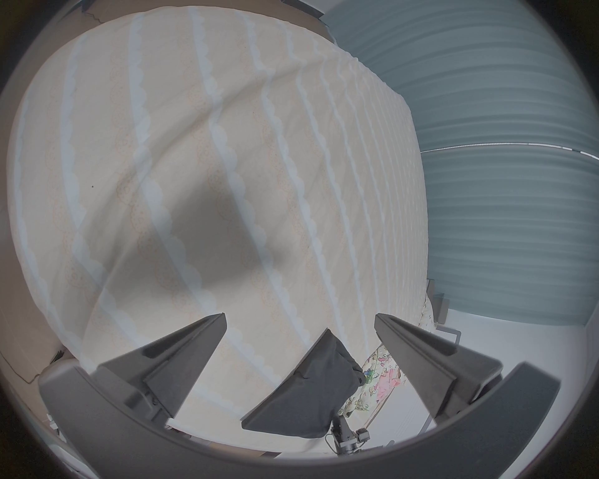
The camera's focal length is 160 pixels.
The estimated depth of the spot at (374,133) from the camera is 34.0 centimeters.
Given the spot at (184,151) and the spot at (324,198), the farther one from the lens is the spot at (324,198).
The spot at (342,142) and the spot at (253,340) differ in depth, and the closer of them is the spot at (253,340).
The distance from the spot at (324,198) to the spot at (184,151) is 18.3 centimeters.
